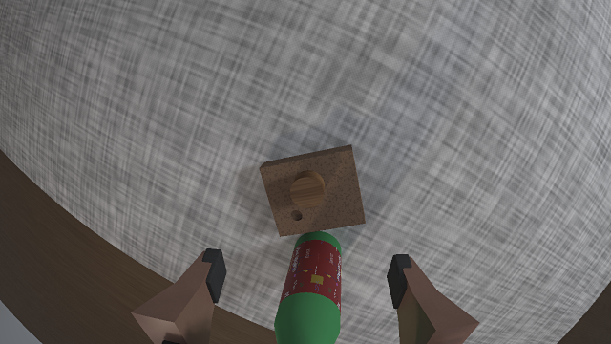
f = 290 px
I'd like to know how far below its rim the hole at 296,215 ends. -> 0.3 cm
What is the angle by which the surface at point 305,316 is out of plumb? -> 18 degrees
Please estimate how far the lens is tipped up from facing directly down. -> 19 degrees
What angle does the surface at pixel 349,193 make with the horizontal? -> 0 degrees
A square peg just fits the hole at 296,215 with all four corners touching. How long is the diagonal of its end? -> 1.0 cm
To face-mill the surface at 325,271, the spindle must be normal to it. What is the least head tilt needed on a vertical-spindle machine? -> 90 degrees
